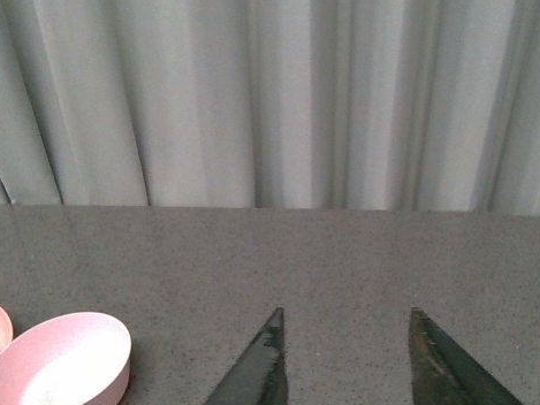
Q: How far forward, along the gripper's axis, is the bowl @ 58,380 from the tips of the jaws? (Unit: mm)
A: I'd say 222 millimeters.
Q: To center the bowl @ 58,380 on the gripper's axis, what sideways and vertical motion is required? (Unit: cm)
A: The sideways and vertical offset from the gripper's axis to the bowl @ 58,380 is 24.0 centimeters left and 28.5 centimeters down.
